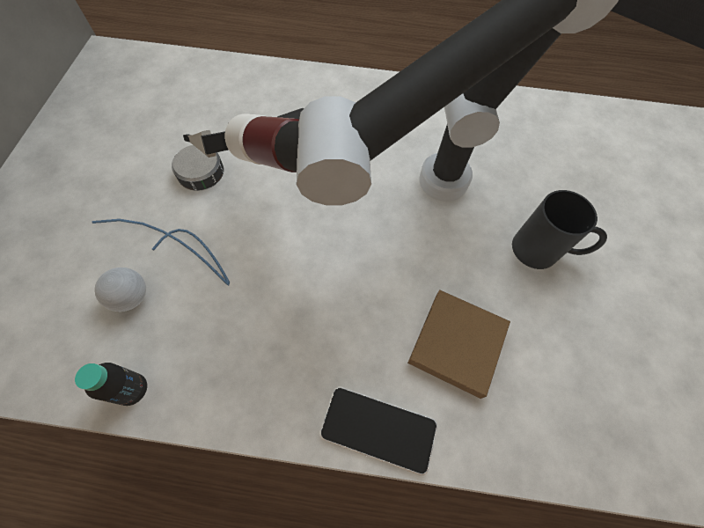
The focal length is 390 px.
> Between the bottle seen at (111, 383) and the can seen at (196, 169), which is further from where the shot was taken? Answer in a sentence.
Comparing how far the can seen at (196, 169) and the bottle seen at (111, 383) are from the camera, the farther is the can.
> What distance separates the phone seen at (379, 430) from the camera? Report lengths in inches. Answer in a sentence.
In this image, the depth of the phone seen at (379, 430) is roughly 20.9 inches.
> quick q: the surface at (558, 273) under 58 inches from the cam? (Y/N)
Y
> Straight-line distance, the bottle seen at (111, 383) to the surface at (569, 25)? Report lengths in inches. Answer in a sentence.
Measured point to point, the bottle seen at (111, 383) and the surface at (569, 25) are 26.6 inches apart.
> Tell me the distance from the viewpoint to the surface at (219, 160). Report lengths in inches. Answer in a sentence.
The image puts the surface at (219, 160) at a depth of 27.5 inches.
> Depth of the surface at (403, 492) from the viewer? Report lengths in inches. Answer in a sentence.
The surface at (403, 492) appears at a camera distance of 42.2 inches.
> From the camera's point of view, how much farther is the surface at (92, 128) than the surface at (569, 25)? Report lengths in inches. Answer in a sentence.
The additional distance from the camera to the surface at (92, 128), beyond the surface at (569, 25), is 13.3 inches.
> How long would a straight line from the can seen at (196, 169) to the phone seen at (379, 430) be? Report lengths in inches. Answer in a sentence.
distance from the can seen at (196, 169) to the phone seen at (379, 430) is roughly 20.7 inches
